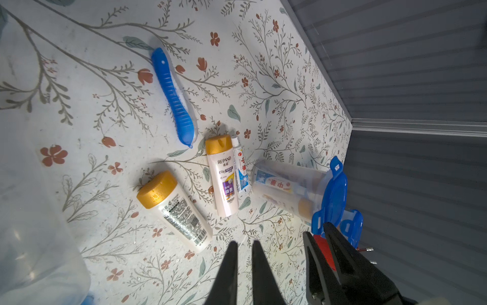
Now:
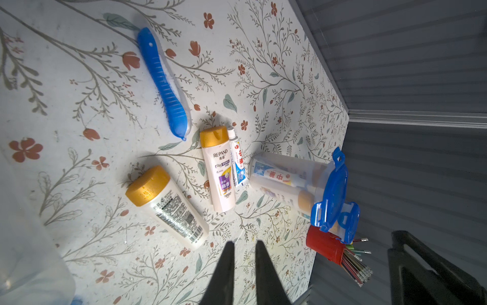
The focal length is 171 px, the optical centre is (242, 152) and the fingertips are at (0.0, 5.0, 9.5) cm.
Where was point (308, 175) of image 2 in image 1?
[308, 183]
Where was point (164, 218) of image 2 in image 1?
[171, 220]
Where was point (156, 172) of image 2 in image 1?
[164, 177]
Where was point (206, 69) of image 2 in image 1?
[211, 82]
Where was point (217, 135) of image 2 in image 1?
[221, 143]
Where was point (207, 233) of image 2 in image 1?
[211, 237]
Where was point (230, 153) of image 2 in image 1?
[234, 160]
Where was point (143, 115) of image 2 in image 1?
[154, 124]
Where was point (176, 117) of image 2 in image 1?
[184, 127]
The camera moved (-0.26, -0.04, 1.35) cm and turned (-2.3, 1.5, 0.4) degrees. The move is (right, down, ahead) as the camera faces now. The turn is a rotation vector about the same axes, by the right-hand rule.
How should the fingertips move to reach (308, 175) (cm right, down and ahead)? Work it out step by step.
Same point in image 1: (308, 183)
Lens distortion: small
Corrected for the turn = (308, 183) rotated by (2.3, -1.5, -0.4) degrees = (303, 175)
Shift in x = 303 - 308 = -5 px, too small to triangulate
Depth ≈ 24.1 cm
Right of the camera = (x - centre x) × depth / focal length = (308 - 242) × 24.1 / 171 = 9.3 cm
Down from the camera = (y - centre y) × depth / focal length = (175 - 152) × 24.1 / 171 = 3.2 cm
Offset = (right, down, depth) - fingertips = (9.3, 3.2, 24.1) - (0.0, 5.0, 9.5) = (9.3, -1.8, 14.6) cm
Between the fingers? no
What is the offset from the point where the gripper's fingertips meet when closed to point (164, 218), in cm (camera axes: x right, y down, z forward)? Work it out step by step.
Same point in image 1: (171, 220)
Lens distortion: small
Corrected for the turn = (171, 220) rotated by (2.3, -1.5, -0.4) degrees = (167, 213)
Shift in y = 213 - 218 = -5 px, too small to triangulate
Depth ≈ 19.1 cm
Right of the camera ≈ -8.7 cm
Down from the camera ≈ 6.9 cm
Offset = (right, down, depth) - fingertips = (-8.7, 6.9, 19.1) - (0.0, 5.0, 9.5) = (-8.7, 1.9, 9.6) cm
Between the fingers? no
